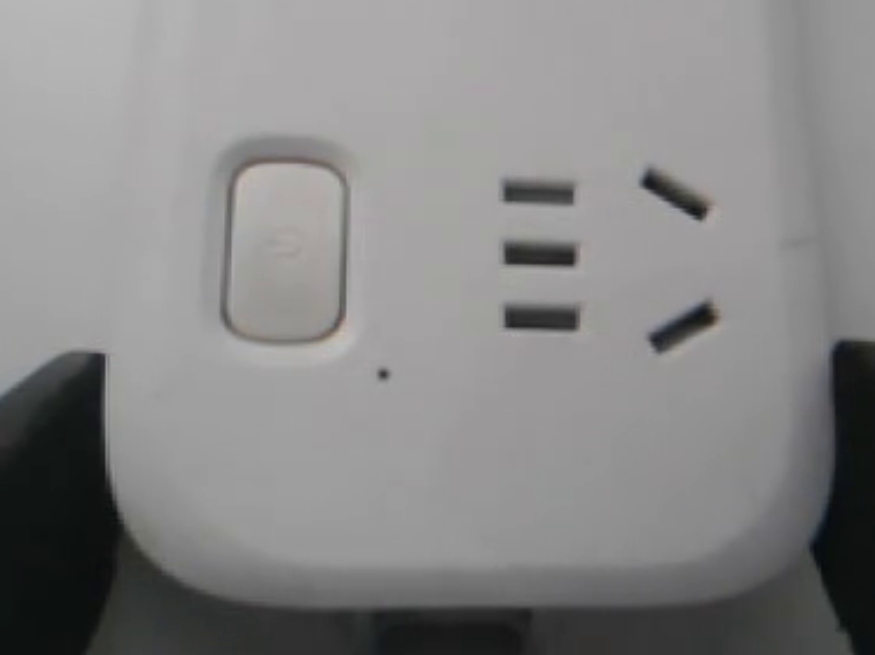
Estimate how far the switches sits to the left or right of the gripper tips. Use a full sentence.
Centering the tool tip on the switches calls for a sideways translation of 0.017m to the left.
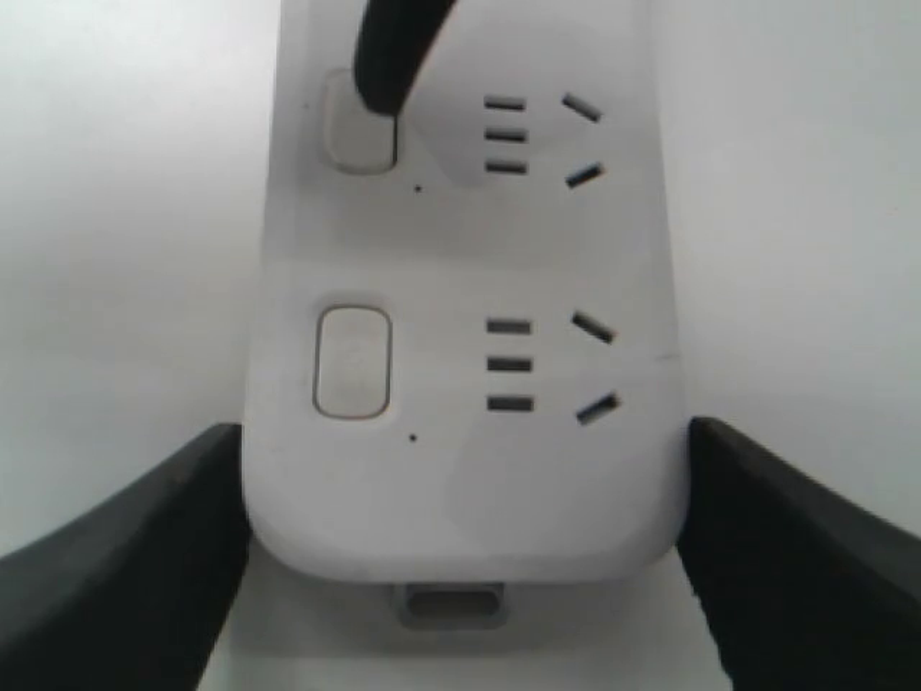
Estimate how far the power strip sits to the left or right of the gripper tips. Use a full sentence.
Centering the tool tip on the power strip calls for a sideways translation of 0.001m to the left.
